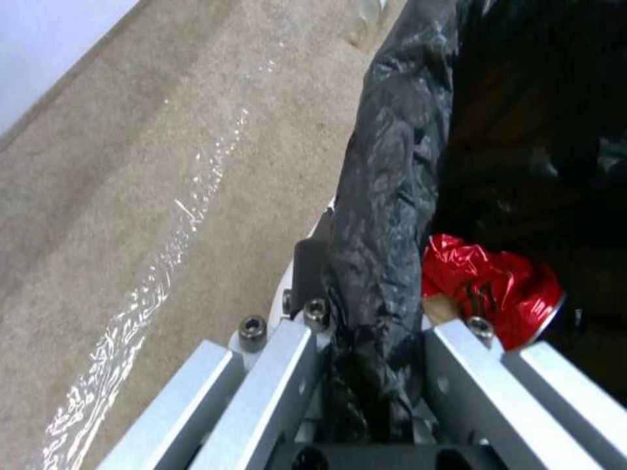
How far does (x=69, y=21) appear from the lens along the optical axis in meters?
0.47

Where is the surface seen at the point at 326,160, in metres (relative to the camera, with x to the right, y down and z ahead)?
(0.025, -0.096, 0.555)

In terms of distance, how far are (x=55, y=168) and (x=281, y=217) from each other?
329 mm

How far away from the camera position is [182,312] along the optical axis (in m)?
0.42

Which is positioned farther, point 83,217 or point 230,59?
point 230,59

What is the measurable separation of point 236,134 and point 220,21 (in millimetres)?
218

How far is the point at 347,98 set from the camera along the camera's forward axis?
0.62 m

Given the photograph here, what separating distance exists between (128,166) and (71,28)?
0.18 m

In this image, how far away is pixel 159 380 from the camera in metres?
0.39

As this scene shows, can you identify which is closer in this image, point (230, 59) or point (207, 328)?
point (207, 328)

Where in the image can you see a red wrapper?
(490, 290)

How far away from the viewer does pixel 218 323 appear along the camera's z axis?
0.42 m

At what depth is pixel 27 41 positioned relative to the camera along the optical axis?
43.0 cm

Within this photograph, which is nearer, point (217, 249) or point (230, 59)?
point (217, 249)

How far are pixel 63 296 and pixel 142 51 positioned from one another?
1.133ft

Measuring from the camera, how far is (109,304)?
16.01 inches

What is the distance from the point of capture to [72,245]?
42.2cm

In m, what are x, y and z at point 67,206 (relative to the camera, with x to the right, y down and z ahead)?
(-0.340, -0.029, 0.439)
